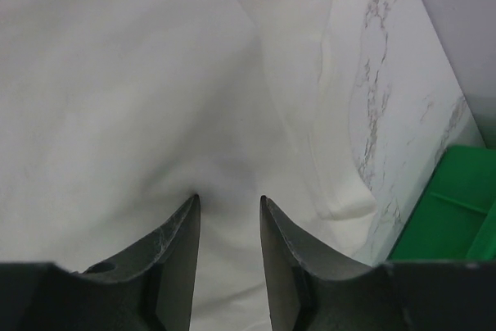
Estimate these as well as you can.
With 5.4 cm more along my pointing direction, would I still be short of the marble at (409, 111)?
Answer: Yes
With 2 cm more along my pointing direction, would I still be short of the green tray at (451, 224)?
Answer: Yes
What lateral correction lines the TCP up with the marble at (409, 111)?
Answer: 12.8 cm right
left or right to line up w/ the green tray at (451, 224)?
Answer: Right
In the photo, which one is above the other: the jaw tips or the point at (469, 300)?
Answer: The jaw tips
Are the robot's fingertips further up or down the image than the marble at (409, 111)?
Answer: Down
